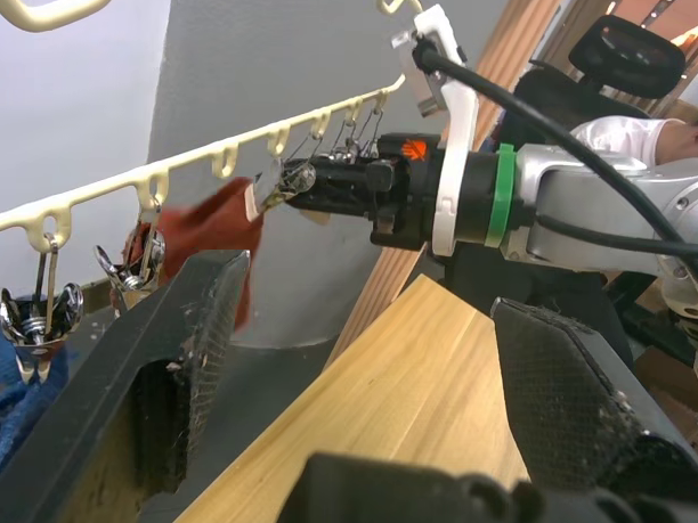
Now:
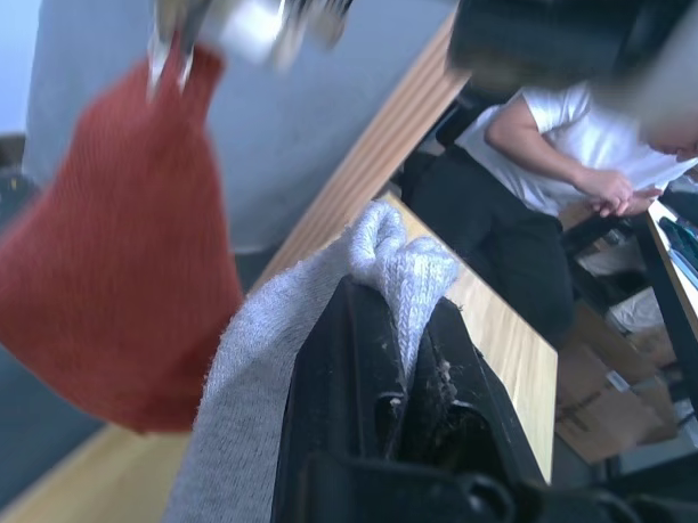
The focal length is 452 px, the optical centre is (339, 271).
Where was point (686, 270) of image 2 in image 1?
out of view
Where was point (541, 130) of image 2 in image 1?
hidden
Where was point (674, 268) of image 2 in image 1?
out of view
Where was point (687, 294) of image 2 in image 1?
out of view
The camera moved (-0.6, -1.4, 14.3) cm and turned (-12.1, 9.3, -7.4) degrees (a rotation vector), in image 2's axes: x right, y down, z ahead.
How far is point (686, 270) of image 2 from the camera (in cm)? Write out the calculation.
Same point in image 1: out of view, so can't triangulate
Depth ~ 97.1 cm
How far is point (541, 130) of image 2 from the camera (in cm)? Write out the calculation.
Same point in image 1: hidden, so can't triangulate
Depth ~ 99.1 cm
